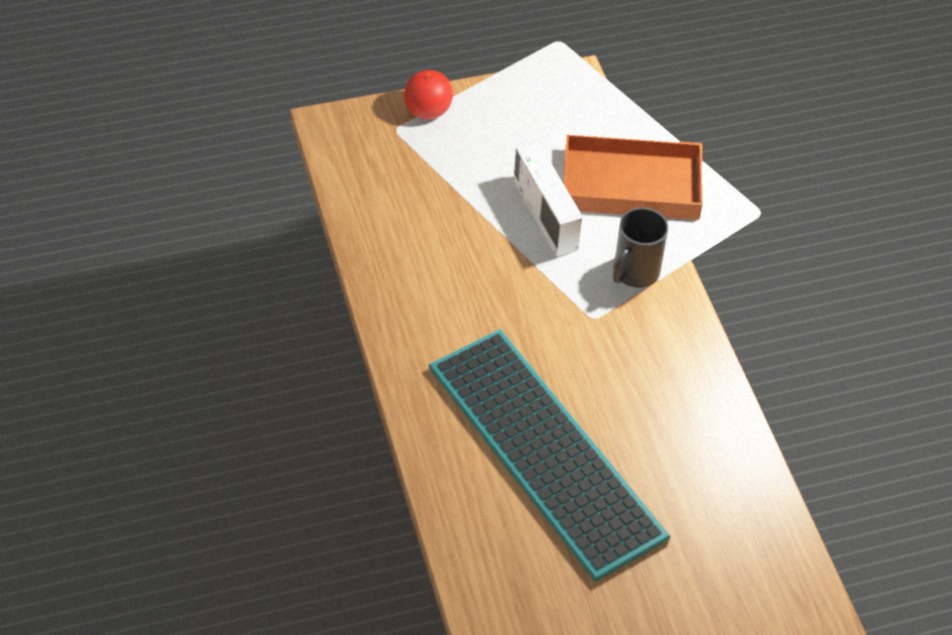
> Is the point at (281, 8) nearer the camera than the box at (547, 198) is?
no
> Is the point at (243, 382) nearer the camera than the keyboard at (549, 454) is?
no
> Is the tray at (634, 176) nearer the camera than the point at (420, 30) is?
yes
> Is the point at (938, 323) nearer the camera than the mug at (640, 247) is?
no
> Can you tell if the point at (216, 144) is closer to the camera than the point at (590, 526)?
no
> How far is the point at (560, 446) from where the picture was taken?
about 2.54m
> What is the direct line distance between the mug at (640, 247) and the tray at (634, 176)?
about 0.25m
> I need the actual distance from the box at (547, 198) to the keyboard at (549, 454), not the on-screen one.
about 0.45m
